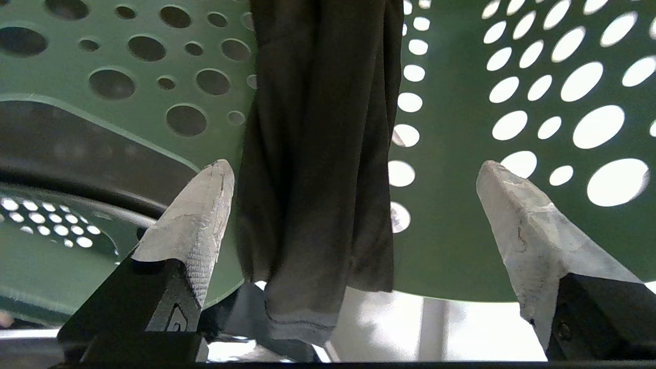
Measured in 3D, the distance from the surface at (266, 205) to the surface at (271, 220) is 9 millimeters.
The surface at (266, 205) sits 195 millimeters from the camera.
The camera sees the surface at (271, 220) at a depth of 195 millimeters.
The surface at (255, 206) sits 191 millimeters from the camera.
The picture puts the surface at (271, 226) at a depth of 194 millimeters.
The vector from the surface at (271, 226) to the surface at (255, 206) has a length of 15 millimeters.
